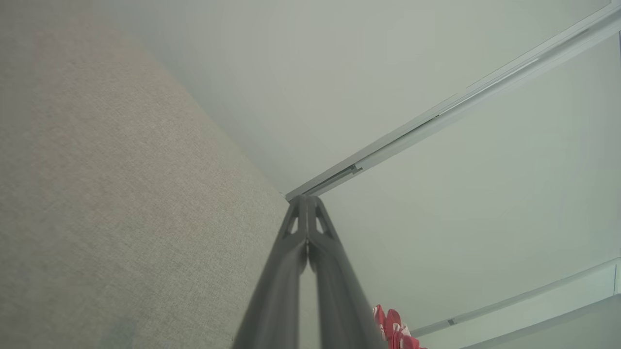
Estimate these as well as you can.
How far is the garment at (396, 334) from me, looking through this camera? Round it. Maybe 49 cm.
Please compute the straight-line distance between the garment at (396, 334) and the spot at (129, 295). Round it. About 51 cm, straight-line.
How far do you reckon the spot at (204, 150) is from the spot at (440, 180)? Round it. It comes to 74 cm.
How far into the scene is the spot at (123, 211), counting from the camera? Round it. 18 cm, roughly.
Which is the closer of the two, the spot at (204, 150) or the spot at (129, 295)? The spot at (129, 295), it seems.
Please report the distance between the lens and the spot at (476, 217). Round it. Somewhere near 86 cm.
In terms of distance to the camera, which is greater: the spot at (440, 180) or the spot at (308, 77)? The spot at (440, 180), it's more distant.
